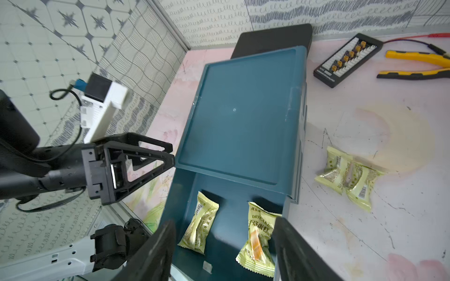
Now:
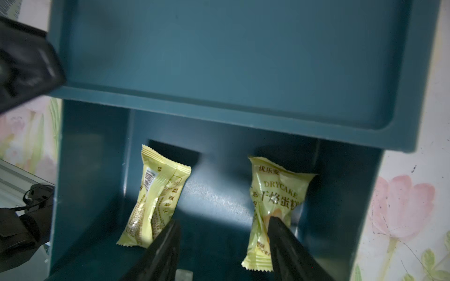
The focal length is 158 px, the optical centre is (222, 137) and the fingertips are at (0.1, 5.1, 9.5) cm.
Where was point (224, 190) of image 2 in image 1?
[234, 220]
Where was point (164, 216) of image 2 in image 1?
[203, 233]
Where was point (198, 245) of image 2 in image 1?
[217, 250]
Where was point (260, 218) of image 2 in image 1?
[248, 235]
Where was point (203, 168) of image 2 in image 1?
[225, 207]
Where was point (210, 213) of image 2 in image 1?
[226, 233]
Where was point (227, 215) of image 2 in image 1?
[234, 234]
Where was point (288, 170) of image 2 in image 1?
[265, 210]
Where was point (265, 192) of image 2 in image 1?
[251, 220]
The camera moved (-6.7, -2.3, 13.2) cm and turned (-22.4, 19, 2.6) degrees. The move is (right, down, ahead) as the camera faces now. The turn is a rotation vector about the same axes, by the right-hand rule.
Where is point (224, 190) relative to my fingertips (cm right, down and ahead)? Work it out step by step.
Match in image 1: (234, 220)
Lens distortion: small
With the camera's turn undone = (234, 220) rotated by (22.4, -19, -2.6) degrees = (184, 153)
Parallax in x = 184 - 224 = -40 px
Pixels from centre = 184 - 222 = -38 px
Depth = (focal length * move right - pixels from centre * move ahead) / parallax = (158 * (-6.7) - (-38) * 13.2) / (-40) = (-1058.6 - (-501.6)) / (-40) = -557 / (-40) = 13.9 cm
Right of the camera: about 0.1 cm
Down from the camera: about 4.3 cm
Offset = (right, down, depth) - fingertips = (0.1, 4.3, 13.9) - (0.1, 5.1, 9.5) = (0.0, -0.8, 4.4) cm
Between the fingers? no
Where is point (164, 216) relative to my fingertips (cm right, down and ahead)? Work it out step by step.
Match in image 1: (203, 233)
Lens distortion: small, but non-square pixels can throw off triangulation
Depth by eye: about 14.2 cm
Right of the camera: about -5.2 cm
Down from the camera: about 6.6 cm
Offset = (right, down, depth) - fingertips = (-5.2, 6.6, 14.2) - (0.1, 5.1, 9.5) = (-5.3, 1.5, 4.7) cm
Between the fingers? no
